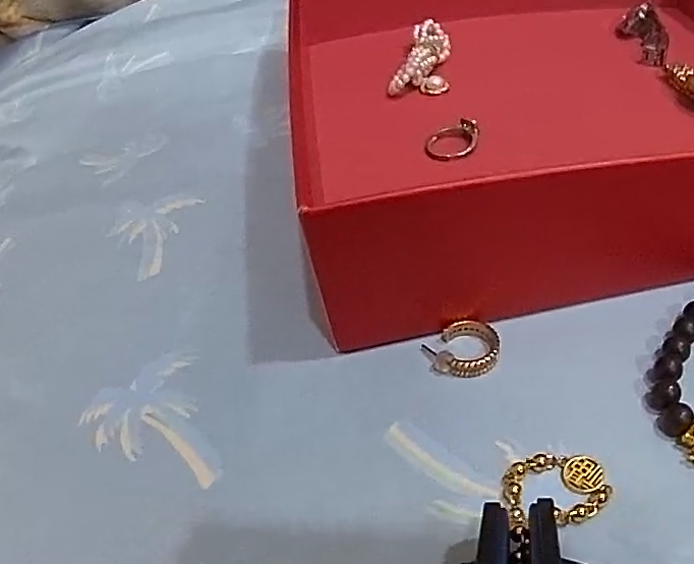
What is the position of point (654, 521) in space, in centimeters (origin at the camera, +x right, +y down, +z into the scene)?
(6.6, 5.3, 11.8)

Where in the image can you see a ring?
[453, 141]

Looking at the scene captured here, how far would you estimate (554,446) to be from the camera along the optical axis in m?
0.138

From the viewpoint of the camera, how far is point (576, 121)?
9.62 inches

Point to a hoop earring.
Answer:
(461, 352)

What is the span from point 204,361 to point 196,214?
8.0cm

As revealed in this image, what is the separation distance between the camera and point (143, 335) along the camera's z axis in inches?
7.65

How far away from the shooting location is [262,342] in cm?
18.1

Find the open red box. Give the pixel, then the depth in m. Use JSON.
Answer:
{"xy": [619, 225], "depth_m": 0.151}

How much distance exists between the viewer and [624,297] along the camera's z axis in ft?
0.554

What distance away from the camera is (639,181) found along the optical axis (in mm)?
141

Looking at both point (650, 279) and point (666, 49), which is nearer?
point (650, 279)

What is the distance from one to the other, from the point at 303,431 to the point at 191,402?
36 millimetres

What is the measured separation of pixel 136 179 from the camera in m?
0.273

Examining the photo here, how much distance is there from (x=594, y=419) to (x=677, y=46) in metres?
0.254

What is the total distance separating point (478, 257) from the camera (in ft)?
0.506

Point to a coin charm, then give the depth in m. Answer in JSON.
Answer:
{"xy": [577, 480], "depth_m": 0.129}

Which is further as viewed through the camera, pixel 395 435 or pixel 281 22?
pixel 281 22

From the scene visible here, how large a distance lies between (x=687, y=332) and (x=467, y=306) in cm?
6.1

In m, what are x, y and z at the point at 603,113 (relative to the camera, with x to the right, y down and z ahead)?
(0.107, -0.075, 0.247)

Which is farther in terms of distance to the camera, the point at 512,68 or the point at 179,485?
the point at 512,68
